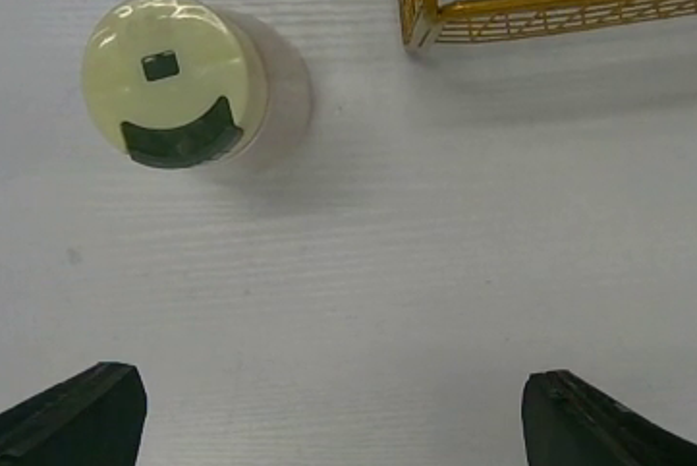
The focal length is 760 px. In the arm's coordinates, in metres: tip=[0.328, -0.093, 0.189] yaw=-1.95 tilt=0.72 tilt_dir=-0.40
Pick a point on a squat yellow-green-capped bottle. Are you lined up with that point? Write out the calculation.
Squat yellow-green-capped bottle: pixel (176, 84)
Spot straight below the gripper: (338, 271)
Error right in the image: about -0.042 m
Error up in the image: about 0.065 m
Image right, in the arm's axes = (cos(yaw), sin(yaw)) = (cos(-1.95), sin(-1.95)) = (-0.370, -0.929)
Image up, in the arm's axes = (-sin(yaw), cos(yaw)) = (0.929, -0.370)
Move = error right * image right + error up * image up = -0.042 * (-0.370, -0.929) + 0.065 * (0.929, -0.370) = (0.076, 0.015) m
Goal = tip + move = (0.328, -0.093) + (0.076, 0.015) = (0.404, -0.078) m
Distance to move = sqrt(0.076^2 + 0.015^2) = 0.077 m
Lined up (within 0.02 m)? 0.077 >= 0.02, so no
